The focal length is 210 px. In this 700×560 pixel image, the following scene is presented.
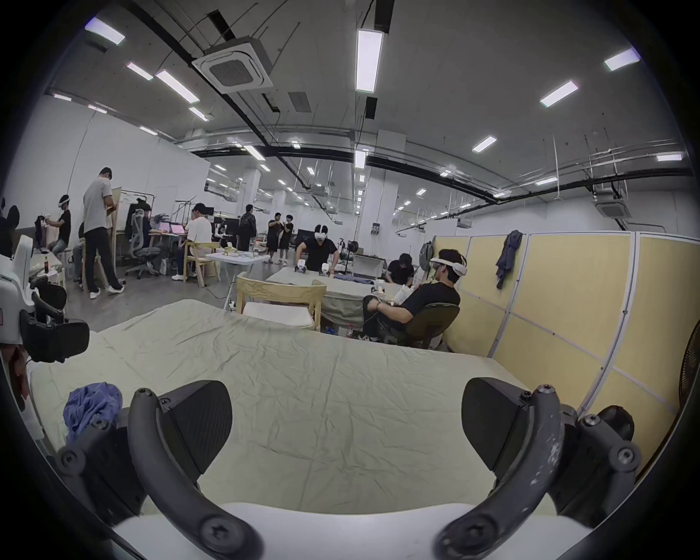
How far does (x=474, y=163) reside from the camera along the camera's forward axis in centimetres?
624.7

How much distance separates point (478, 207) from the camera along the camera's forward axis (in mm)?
6987

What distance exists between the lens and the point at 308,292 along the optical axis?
1104 millimetres

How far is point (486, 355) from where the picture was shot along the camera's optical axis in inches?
58.32

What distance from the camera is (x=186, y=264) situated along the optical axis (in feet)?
8.535

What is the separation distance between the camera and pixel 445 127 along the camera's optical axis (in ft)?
15.748

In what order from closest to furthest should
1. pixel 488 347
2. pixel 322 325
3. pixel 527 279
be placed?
pixel 527 279 < pixel 488 347 < pixel 322 325

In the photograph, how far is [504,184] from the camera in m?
6.407

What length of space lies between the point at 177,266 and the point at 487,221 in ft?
34.385

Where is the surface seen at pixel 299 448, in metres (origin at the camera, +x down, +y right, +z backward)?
(0.405, -0.124, -0.382)

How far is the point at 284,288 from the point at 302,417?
25.86 inches

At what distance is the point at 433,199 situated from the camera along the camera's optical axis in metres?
7.822

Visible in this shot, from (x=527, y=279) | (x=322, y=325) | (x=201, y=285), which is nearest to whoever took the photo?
(x=527, y=279)

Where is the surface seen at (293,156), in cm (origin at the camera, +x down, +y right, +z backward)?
(-397.7, -181.3, -569.2)

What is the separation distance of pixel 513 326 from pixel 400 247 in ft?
21.881

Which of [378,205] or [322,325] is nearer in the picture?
[322,325]

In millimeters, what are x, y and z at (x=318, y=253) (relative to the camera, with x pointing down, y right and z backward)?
(-411, -490, -3131)

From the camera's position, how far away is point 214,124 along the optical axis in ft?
17.248

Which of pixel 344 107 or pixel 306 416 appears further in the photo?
pixel 344 107

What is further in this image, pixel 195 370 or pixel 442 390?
pixel 442 390

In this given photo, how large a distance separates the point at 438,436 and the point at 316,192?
837.2 cm

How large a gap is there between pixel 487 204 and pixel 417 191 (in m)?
2.836

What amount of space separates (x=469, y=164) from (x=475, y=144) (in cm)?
132.2
